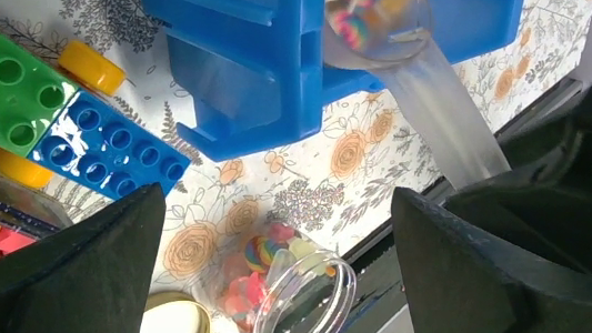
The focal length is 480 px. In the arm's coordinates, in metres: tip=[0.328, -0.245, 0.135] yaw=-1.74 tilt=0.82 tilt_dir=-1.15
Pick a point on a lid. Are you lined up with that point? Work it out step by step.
Lid: at (178, 323)
Where the gripper would land if it went straight down: (110, 93)
Error right in the image ≈ 0.022 m
Error up in the image ≈ -0.171 m
Image right, in the arm's axes = (cos(yaw), sin(yaw)) = (cos(-1.74), sin(-1.74)) = (-0.168, -0.986)
Image up, in the arm's axes = (-sin(yaw), cos(yaw)) = (0.986, -0.168)
Move = error right · image right + error up · image up = 0.022 · (-0.168, -0.986) + (-0.171) · (0.986, -0.168) = (-0.172, 0.007) m
New position = tip + move = (0.328, -0.245) + (-0.172, 0.007) = (0.156, -0.238) m
Distance to move = √((-0.172)² + 0.007²) = 0.172 m
Lined up (within 0.02 m)? 0.172 ≥ 0.02, so no
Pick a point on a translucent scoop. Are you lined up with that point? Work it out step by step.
Translucent scoop: at (377, 31)
Where the gripper would land if it went straight down: (110, 93)
Error right in the image ≈ 0.073 m
Error up in the image ≈ 0.037 m
Image right, in the arm's axes = (cos(yaw), sin(yaw)) = (cos(-1.74), sin(-1.74)) = (-0.168, -0.986)
Image up, in the arm's axes = (-sin(yaw), cos(yaw)) = (0.986, -0.168)
Move = error right · image right + error up · image up = 0.073 · (-0.168, -0.986) + 0.037 · (0.986, -0.168) = (0.024, -0.078) m
New position = tip + move = (0.328, -0.245) + (0.024, -0.078) = (0.352, -0.323) m
Distance to move = √(0.024² + (-0.078)²) = 0.082 m
Lined up (within 0.02 m)? 0.082 ≥ 0.02, so no
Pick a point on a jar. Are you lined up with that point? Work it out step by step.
Jar: at (282, 288)
Where the gripper would land if it went straight down: (110, 93)
Error right in the image ≈ 0.073 m
Error up in the image ≈ -0.138 m
Image right, in the arm's axes = (cos(yaw), sin(yaw)) = (cos(-1.74), sin(-1.74)) = (-0.168, -0.986)
Image up, in the arm's axes = (-sin(yaw), cos(yaw)) = (0.986, -0.168)
Move = error right · image right + error up · image up = 0.073 · (-0.168, -0.986) + (-0.138) · (0.986, -0.168) = (-0.148, -0.049) m
New position = tip + move = (0.328, -0.245) + (-0.148, -0.049) = (0.180, -0.294) m
Distance to move = √((-0.148)² + (-0.049)²) = 0.156 m
Lined up (within 0.02 m)? 0.156 ≥ 0.02, so no
